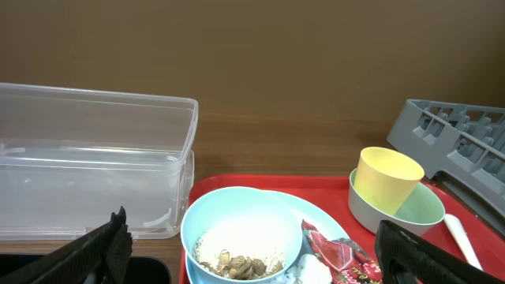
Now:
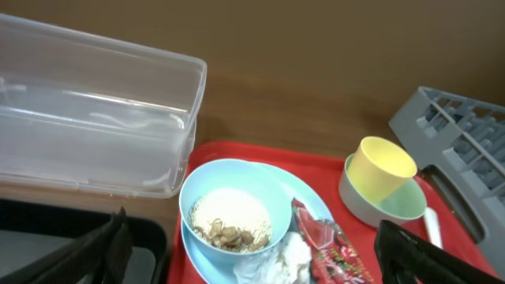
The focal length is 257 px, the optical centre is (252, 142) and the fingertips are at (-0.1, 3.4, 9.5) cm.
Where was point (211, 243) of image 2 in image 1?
[220, 276]
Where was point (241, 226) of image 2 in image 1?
[250, 255]
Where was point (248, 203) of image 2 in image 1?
[255, 232]
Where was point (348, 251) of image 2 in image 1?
[371, 267]
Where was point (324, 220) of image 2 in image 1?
[340, 239]
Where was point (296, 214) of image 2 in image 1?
[308, 236]
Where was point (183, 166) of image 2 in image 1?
[184, 204]
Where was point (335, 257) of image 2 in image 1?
[359, 276]
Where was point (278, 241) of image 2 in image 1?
[291, 264]
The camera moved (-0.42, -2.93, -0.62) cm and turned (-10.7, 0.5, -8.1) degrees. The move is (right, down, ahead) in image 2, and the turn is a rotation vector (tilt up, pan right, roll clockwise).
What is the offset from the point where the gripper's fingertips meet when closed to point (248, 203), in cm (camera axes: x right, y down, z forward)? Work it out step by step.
In image 1: (255, 232)
Lens distortion: small
Without the rotation = (255, 232) rotated by (10.7, -0.5, 8.1) degrees = (244, 180)
Shift in y = 180 - 203 = -23 px
Pixels from centre = 180 - 142 = 38 px
Depth = (focal length * move down - pixels from centre * move ahead) / shift = (257 * (-2.93) - 38 * (-0.62)) / (-23) = (-753.01 - (-23.56)) / (-23) = -729.45 / (-23) = 31.7 cm
Right of the camera = (x - centre x) * depth / focal length = (248 - 252) * 31.7 / 257 = -0.5 cm
Down from the camera = (y - centre y) * depth / focal length = (203 - 142) * 31.7 / 257 = 7.5 cm
From the fingertips = (right, down, depth) - fingertips = (-0.5, 7.5, 31.7) - (-0.1, 3.4, 9.5) = (-0.4, 4.1, 22.2) cm
Between the fingers? no
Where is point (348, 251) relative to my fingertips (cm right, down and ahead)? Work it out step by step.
In image 1: (371, 267)
Lens distortion: small
Without the rotation = (371, 267) rotated by (10.7, -0.5, 8.1) degrees = (346, 226)
Shift in y = 226 - 251 = -25 px
Pixels from centre = 226 - 142 = 84 px
Depth = (focal length * move down - pixels from centre * move ahead) / shift = (257 * (-2.93) - 84 * (-0.62)) / (-25) = (-753.01 - (-52.08)) / (-25) = -700.93 / (-25) = 28.0 cm
Right of the camera = (x - centre x) * depth / focal length = (348 - 252) * 28.0 / 257 = 10.5 cm
Down from the camera = (y - centre y) * depth / focal length = (251 - 142) * 28.0 / 257 = 11.9 cm
From the fingertips = (right, down, depth) - fingertips = (10.5, 11.9, 28.0) - (-0.1, 3.4, 9.5) = (10.6, 8.5, 18.5) cm
Between the fingers? no
